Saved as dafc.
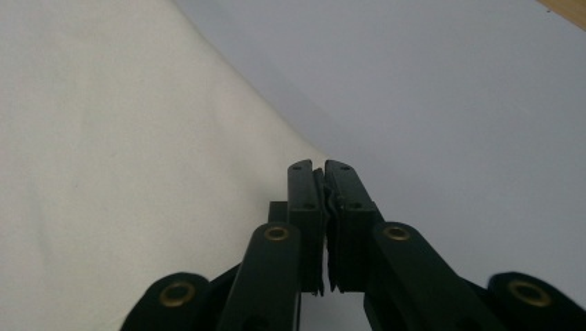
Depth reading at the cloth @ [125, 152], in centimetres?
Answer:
about 13.9 cm
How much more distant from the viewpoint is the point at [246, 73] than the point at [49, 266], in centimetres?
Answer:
about 4.7 cm
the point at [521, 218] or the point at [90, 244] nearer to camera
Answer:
the point at [90, 244]
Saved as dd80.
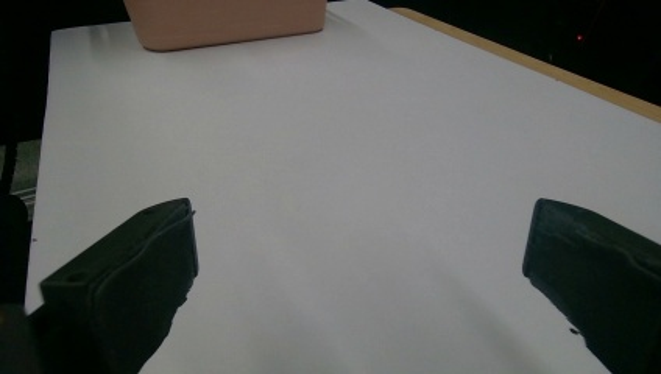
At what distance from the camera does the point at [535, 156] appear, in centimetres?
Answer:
about 26.4 cm
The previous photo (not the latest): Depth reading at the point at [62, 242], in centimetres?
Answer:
about 12.0 cm
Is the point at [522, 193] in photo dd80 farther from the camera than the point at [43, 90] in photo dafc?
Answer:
yep
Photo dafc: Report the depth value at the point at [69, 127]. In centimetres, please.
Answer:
about 14.1 cm
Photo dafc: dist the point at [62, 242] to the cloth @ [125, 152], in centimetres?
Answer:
about 4.4 cm
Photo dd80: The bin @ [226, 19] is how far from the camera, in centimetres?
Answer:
about 41.1 cm
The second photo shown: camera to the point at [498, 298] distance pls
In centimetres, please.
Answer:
about 16.9 cm
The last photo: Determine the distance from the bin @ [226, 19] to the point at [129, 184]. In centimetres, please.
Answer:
about 27.7 cm
